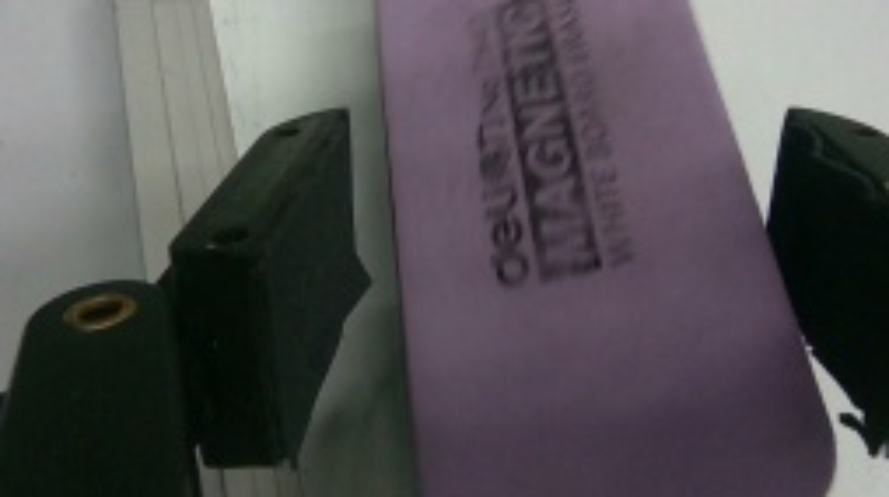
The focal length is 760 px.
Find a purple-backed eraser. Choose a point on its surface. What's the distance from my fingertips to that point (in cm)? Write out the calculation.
Where the fingertips would meet: at (558, 191), depth ≈ 11.4 cm
Purple-backed eraser: at (621, 414), depth ≈ 8.2 cm
Forward = object depth - fingertip depth = 8.2 - 11.4 = -3.2 cm
Right of the fingertips ≈ 0.4 cm
Down from the fingertips ≈ 2.2 cm
Straight-line distance = √(forward² + right² + down²) = √((-3.2)² + 0.4² + 2.2²) = 3.9 cm
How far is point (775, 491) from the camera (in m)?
0.079
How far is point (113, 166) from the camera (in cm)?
13.8
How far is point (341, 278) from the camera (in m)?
0.090
